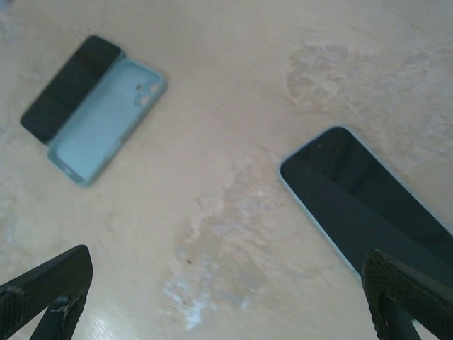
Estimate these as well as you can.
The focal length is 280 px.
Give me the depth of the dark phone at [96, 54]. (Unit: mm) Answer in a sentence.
In this image, the depth of the dark phone at [96, 54] is roughly 346 mm.
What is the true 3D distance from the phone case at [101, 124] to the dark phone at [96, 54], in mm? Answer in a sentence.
The actual distance between the phone case at [101, 124] and the dark phone at [96, 54] is close to 100 mm.
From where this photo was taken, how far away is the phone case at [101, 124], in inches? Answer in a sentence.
The estimated depth of the phone case at [101, 124] from the camera is 12.3 in.
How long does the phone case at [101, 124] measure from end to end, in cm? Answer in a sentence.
The span of the phone case at [101, 124] along its longest direction is 15.2 cm.
